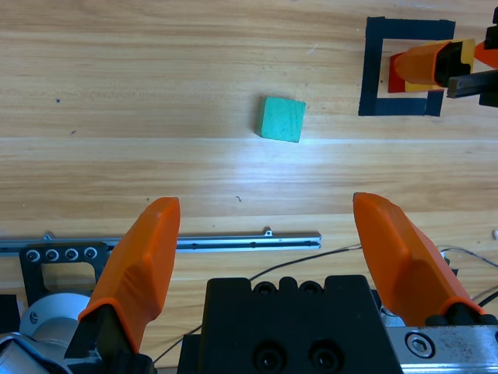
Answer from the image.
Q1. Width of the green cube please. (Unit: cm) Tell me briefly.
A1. 4.4 centimeters or so.

